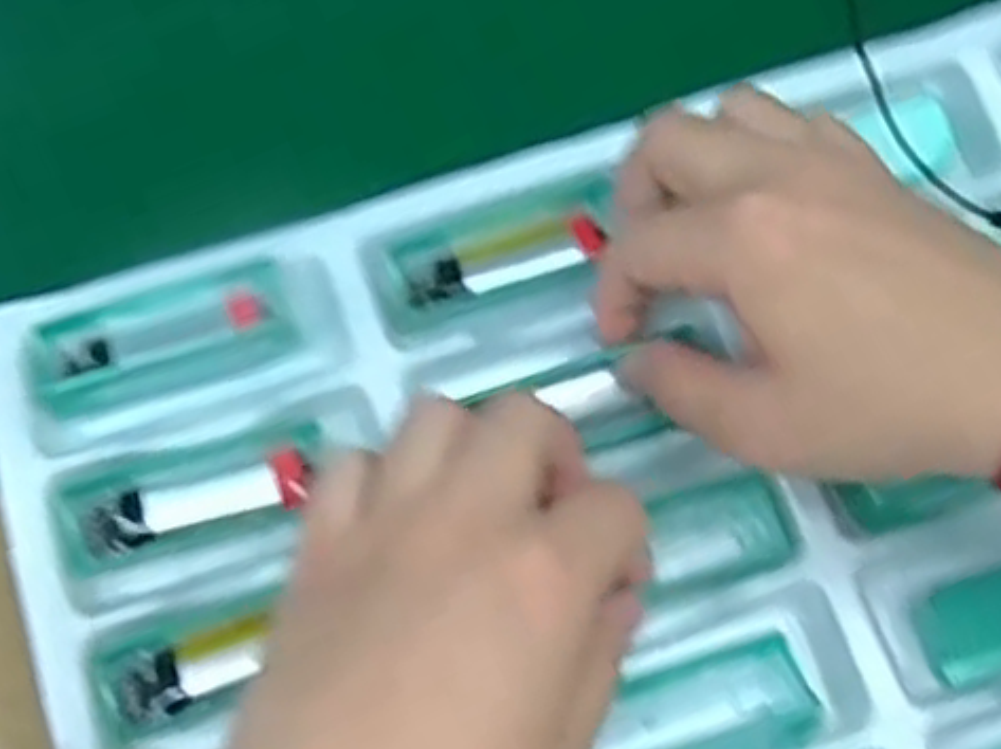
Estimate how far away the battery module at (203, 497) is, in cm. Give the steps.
Opposite edges: (89, 532), (313, 471)
Actual size ≈ 7.0 cm
Apparent size = √((313 − 89)² + (532 − 471)²) = 232 px
Focal length ≈ 1330 px
Distance from the camera = focal length × actual size ÷ apparent size = 1330 × 7.0 ÷ 232 = 40.1 cm
